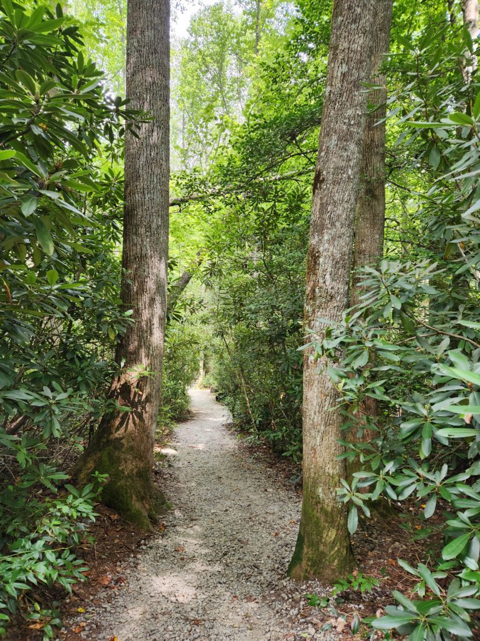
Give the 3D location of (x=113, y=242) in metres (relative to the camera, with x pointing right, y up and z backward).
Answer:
(-1.47, 0.91, -3.85)

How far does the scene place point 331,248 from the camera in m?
2.43

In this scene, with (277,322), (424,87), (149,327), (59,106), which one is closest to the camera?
(59,106)

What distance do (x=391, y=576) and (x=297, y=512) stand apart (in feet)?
5.13

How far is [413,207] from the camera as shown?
23.3 ft

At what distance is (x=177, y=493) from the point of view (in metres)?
4.36

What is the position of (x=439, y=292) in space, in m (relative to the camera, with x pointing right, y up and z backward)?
(1.08, 0.15, -1.79)

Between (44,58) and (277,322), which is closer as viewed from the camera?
(44,58)

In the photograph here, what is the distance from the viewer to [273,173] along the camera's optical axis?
5.02 metres

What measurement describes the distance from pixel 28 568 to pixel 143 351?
1895mm

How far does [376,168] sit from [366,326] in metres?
2.71

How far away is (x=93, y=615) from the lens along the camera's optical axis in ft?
7.08

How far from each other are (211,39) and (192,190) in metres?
10.8

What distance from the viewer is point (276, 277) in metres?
5.34

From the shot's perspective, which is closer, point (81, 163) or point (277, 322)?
point (81, 163)

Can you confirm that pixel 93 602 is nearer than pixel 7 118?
No

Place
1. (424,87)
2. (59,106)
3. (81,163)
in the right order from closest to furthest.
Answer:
1. (59,106)
2. (424,87)
3. (81,163)

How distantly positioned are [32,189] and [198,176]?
413 centimetres

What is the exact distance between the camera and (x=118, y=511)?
3086 mm

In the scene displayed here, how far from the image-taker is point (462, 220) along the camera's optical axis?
6.07ft

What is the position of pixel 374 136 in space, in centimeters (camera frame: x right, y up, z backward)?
(150, 206, -368)

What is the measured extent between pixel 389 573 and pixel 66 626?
2.20 metres

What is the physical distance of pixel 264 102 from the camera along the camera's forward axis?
5027mm
